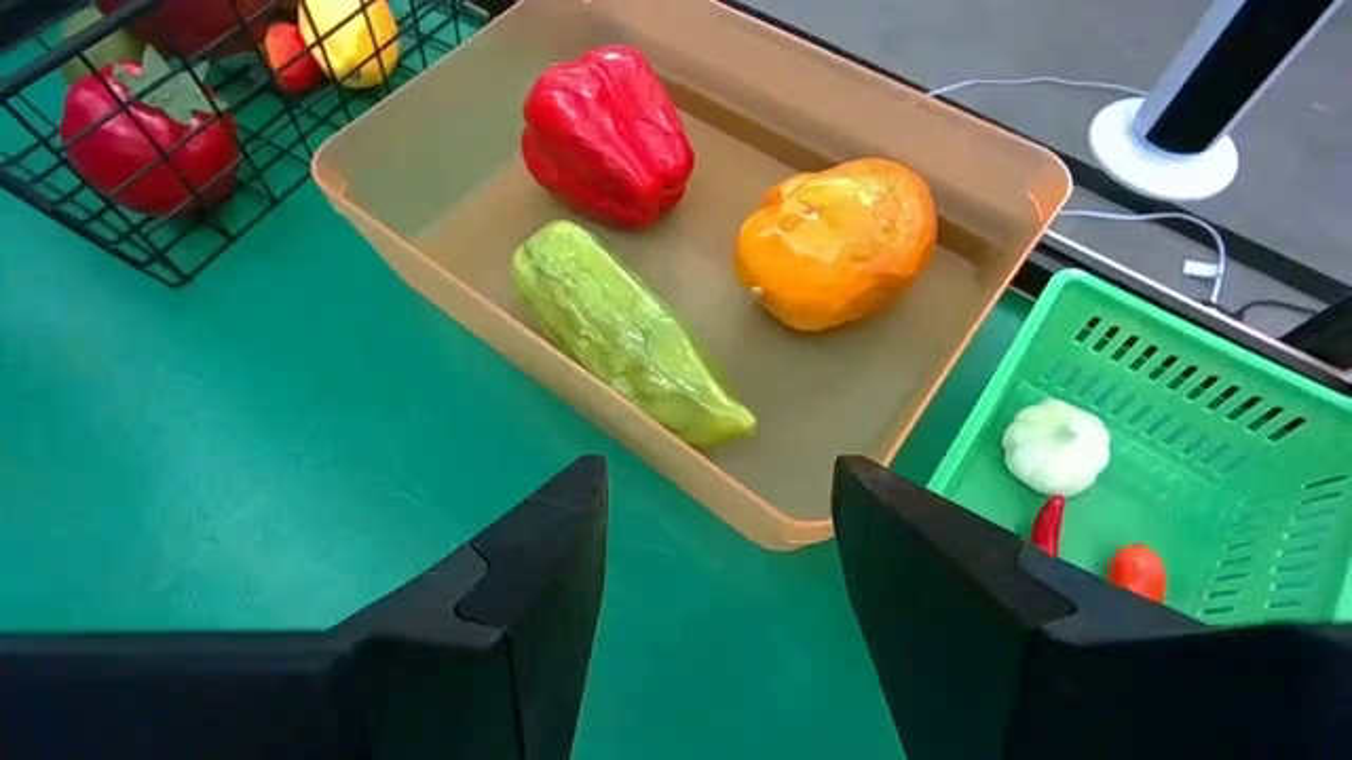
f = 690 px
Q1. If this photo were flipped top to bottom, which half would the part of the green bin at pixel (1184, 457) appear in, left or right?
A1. Right

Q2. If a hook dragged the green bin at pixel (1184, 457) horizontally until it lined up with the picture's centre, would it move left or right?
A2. Left

